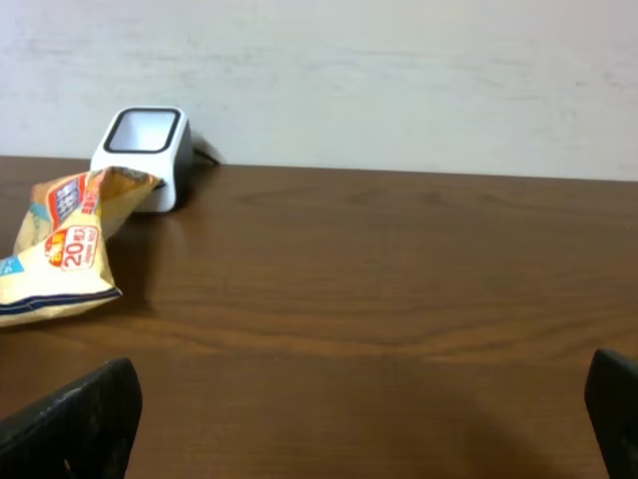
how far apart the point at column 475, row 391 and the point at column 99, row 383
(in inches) 10.3 inches
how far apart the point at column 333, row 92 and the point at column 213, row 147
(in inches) 7.2 inches
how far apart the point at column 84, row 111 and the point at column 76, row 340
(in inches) 15.2 inches
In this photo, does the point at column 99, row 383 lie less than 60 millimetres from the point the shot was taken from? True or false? false
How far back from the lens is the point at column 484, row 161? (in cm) 58.6 centimetres
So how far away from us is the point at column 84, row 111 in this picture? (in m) 0.608 metres
